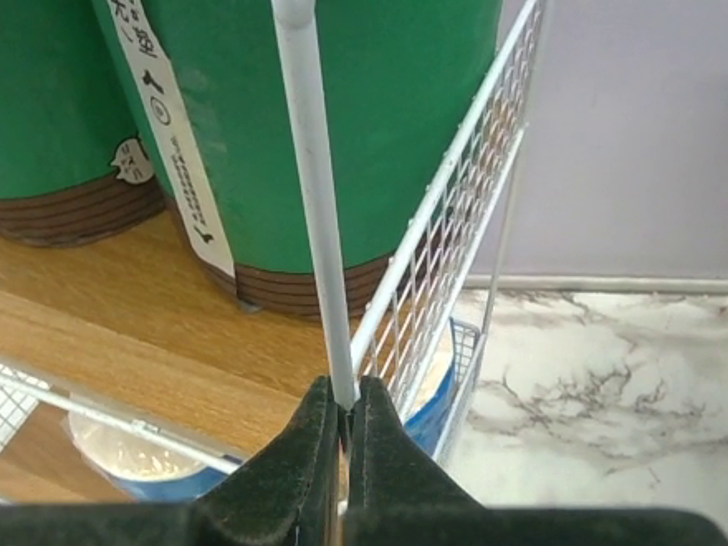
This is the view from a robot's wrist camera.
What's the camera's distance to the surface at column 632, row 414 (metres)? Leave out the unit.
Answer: 0.461
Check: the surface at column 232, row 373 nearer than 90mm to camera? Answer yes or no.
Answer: no
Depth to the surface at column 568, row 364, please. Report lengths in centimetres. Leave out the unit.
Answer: 49.0
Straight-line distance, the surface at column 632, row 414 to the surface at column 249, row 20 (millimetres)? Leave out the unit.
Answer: 418
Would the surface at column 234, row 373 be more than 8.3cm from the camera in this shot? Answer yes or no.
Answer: yes
